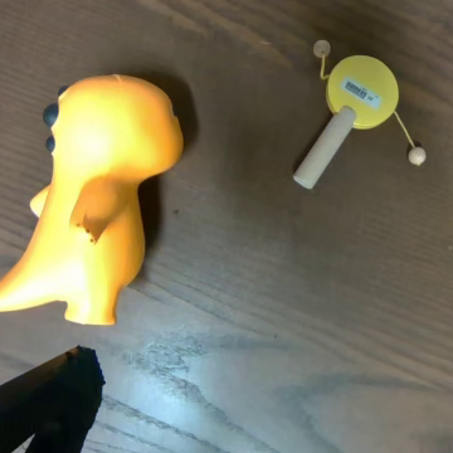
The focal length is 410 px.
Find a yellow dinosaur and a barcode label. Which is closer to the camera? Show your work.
Yellow dinosaur: pixel (115, 140), depth ~ 21.3 cm
Barcode label: pixel (350, 86), depth ~ 27.4 cm
Depths: 21.3 < 27.4
Closer: yellow dinosaur
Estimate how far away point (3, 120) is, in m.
0.263
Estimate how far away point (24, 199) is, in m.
0.263
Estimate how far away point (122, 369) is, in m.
0.268
